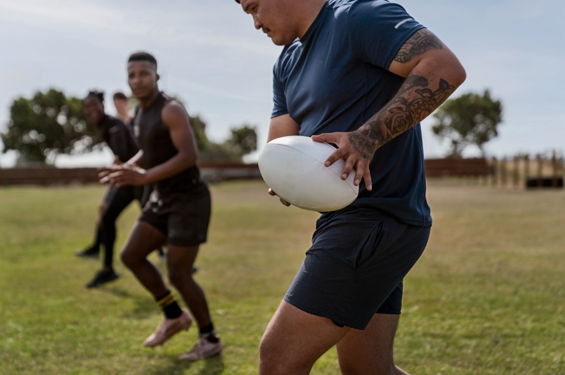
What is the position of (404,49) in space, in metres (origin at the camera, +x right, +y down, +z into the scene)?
(0.46, -0.52, 1.91)

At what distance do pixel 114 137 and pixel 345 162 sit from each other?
5.75 metres

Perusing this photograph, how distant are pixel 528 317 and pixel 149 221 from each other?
386 centimetres

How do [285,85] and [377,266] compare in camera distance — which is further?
[285,85]

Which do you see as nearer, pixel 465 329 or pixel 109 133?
pixel 465 329

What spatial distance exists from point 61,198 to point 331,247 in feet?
75.6

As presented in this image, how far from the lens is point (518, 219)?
41.1ft

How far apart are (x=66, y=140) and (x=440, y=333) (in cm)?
6233

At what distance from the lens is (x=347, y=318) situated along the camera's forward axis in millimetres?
2023

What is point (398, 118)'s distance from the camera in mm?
1900

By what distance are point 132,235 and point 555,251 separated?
7.74m

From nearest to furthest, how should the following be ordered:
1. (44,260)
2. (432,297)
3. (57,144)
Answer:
(432,297), (44,260), (57,144)

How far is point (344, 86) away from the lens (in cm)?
211

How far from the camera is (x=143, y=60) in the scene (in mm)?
4402

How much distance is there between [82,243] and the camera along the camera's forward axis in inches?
425

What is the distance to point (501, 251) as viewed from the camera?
915cm

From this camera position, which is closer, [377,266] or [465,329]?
[377,266]

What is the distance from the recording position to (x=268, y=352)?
200cm

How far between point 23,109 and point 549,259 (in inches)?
2411

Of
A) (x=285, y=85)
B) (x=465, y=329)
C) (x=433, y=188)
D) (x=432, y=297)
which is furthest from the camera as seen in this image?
(x=433, y=188)

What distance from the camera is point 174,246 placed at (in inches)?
163

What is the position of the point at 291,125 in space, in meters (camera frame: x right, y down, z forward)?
(0.04, -0.31, 2.52)

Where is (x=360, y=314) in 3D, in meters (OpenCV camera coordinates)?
(0.32, 0.51, 2.06)
